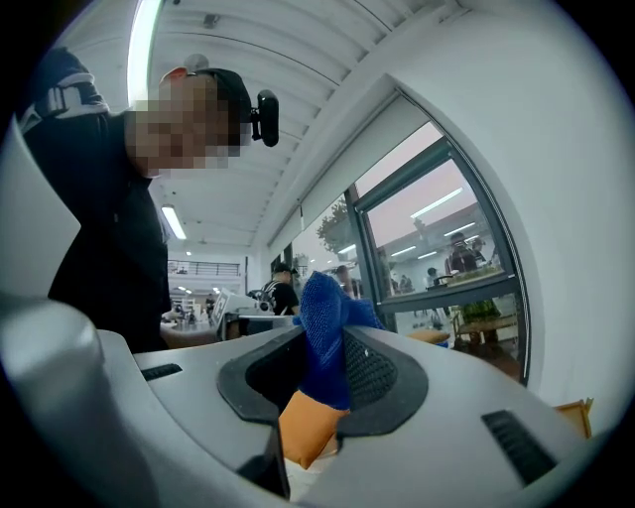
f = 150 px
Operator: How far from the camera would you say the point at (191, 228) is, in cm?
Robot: That's 261.9 cm.
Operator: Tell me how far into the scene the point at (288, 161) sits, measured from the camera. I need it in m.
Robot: Estimated at 1.770 m.
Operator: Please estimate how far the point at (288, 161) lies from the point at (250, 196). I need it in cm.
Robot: The distance is about 93.7 cm.
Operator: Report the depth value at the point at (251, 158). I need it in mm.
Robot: Somewhere near 1614 mm.
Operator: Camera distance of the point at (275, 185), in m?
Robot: About 2.116 m from the camera.
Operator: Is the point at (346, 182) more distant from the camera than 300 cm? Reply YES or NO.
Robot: NO
